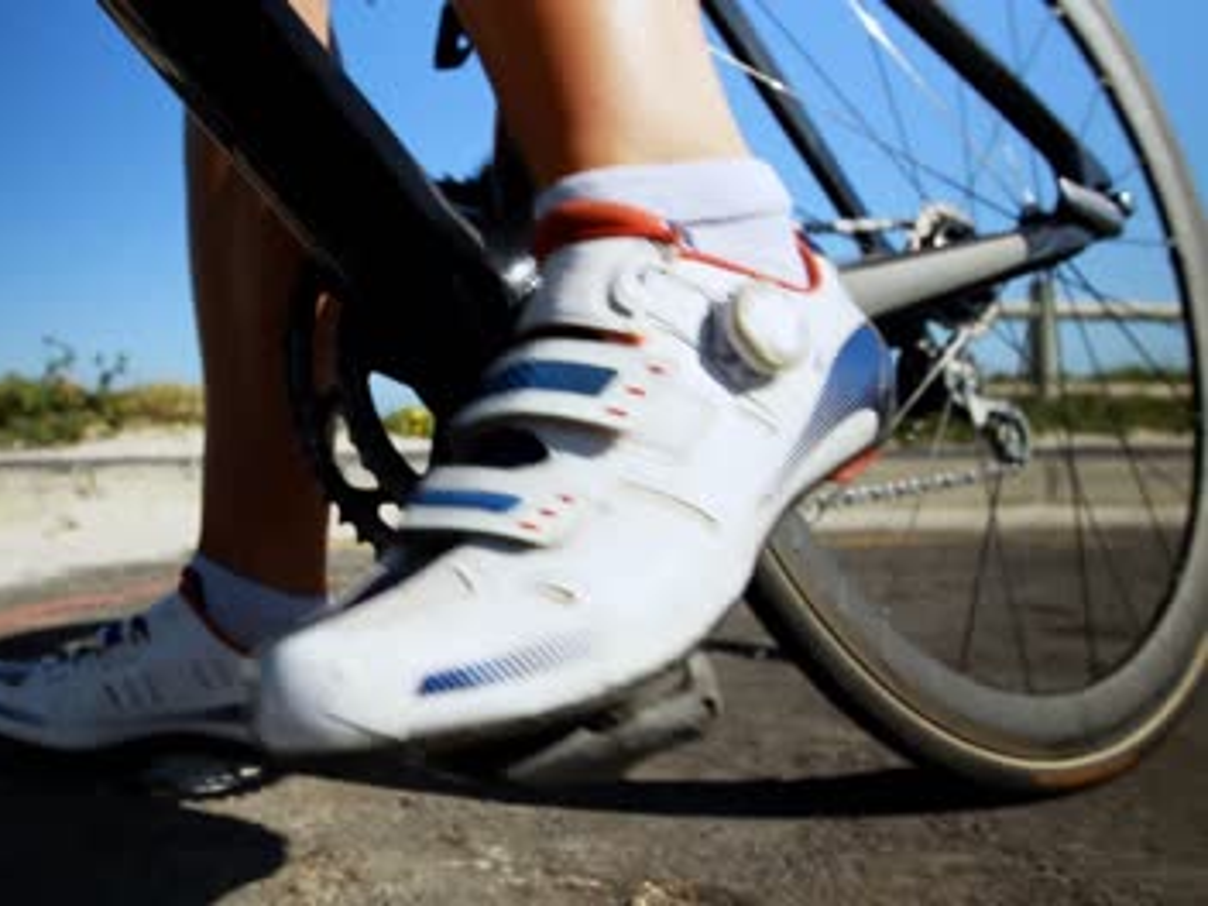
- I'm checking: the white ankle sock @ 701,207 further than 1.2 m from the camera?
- No
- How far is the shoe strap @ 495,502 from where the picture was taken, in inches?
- Approximately 22.0 in
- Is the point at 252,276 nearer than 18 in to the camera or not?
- No
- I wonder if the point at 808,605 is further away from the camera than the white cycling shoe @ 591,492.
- Yes
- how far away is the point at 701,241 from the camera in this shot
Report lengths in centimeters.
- Approximately 60.8 cm
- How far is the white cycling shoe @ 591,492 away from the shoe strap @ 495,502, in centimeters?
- Approximately 3.4 cm
